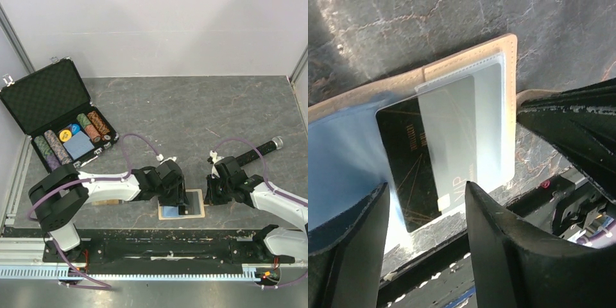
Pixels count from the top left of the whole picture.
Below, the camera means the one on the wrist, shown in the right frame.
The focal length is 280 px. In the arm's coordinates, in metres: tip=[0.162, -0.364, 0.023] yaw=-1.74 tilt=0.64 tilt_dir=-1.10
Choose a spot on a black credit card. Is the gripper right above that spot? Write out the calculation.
Black credit card: pixel (407, 154)
Going straight down, the gripper lands at: (419, 182)
Error right in the image ≈ -0.006 m
Error up in the image ≈ 0.020 m
Image right, in the arm's axes = (cos(yaw), sin(yaw)) = (cos(-1.74), sin(-1.74)) = (-0.168, -0.986)
Image up, in the arm's axes = (-sin(yaw), cos(yaw)) = (0.986, -0.168)
Move = error right × image right + error up × image up = -0.006 × (-0.168, -0.986) + 0.020 × (0.986, -0.168) = (0.021, 0.003) m
Goal = tip + move = (0.162, -0.364) + (0.021, 0.003) = (0.183, -0.361) m
Length of the move = √(0.021² + 0.003²) = 0.021 m
Lined up (within 0.02 m)? 0.021 ≥ 0.02, so no
